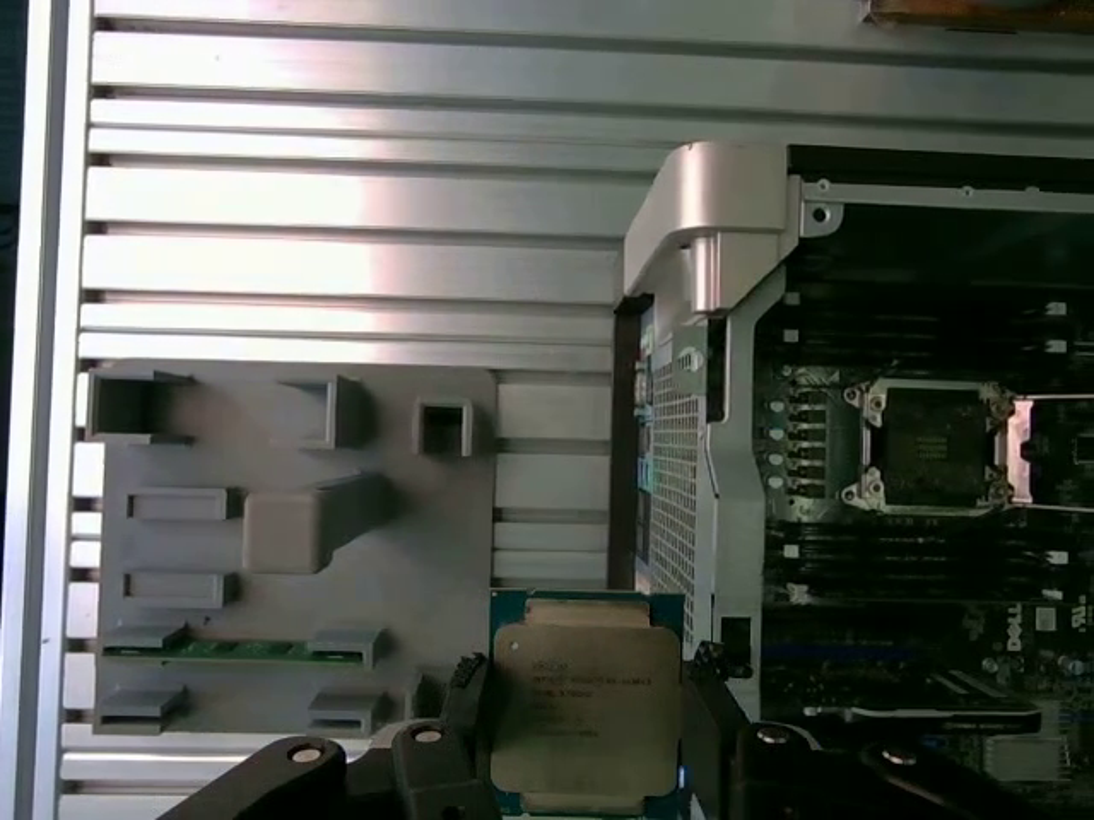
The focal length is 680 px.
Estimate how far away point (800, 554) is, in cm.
37.0
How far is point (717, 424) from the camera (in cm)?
23.8
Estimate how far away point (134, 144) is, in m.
0.389
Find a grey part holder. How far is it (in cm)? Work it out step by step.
Position in the image: (294, 528)
Edges: (311, 488), (324, 565)
Apparent size = √((324 − 311)² + (565 − 488)²) = 78 px
Physical size ≈ 2.9 cm
Depth = focal length × physical size / apparent size = 680 × 2.9 / 78 = 25.3 cm
